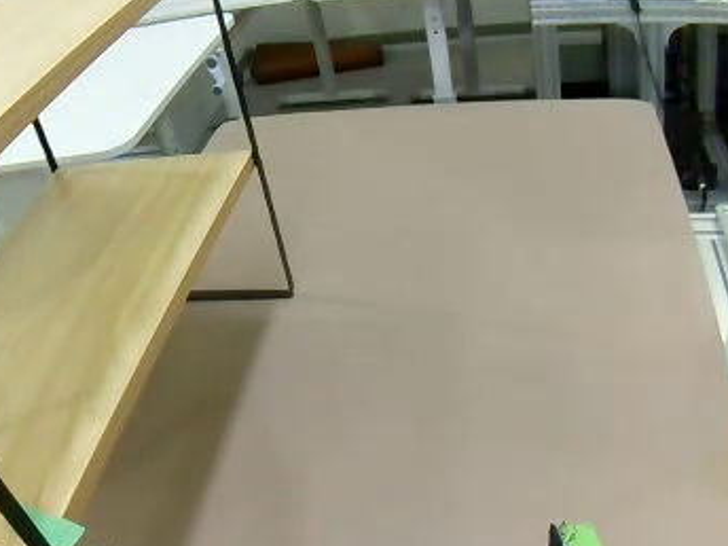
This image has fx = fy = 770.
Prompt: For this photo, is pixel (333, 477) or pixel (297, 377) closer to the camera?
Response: pixel (333, 477)

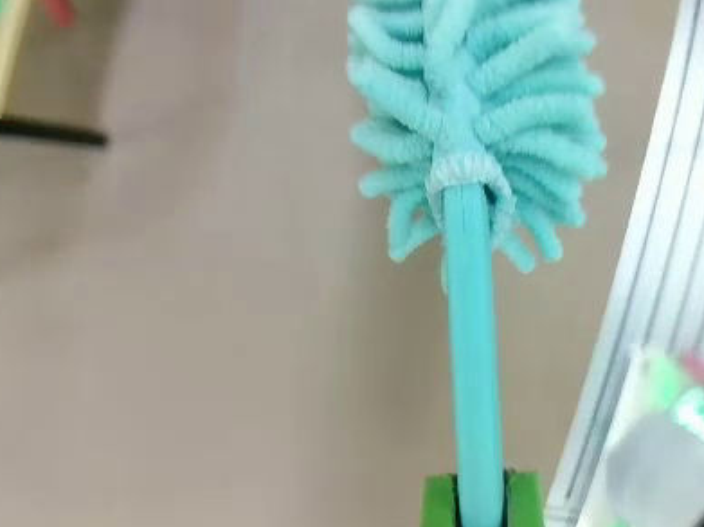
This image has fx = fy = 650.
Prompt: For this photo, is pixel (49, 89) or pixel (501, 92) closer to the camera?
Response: pixel (501, 92)

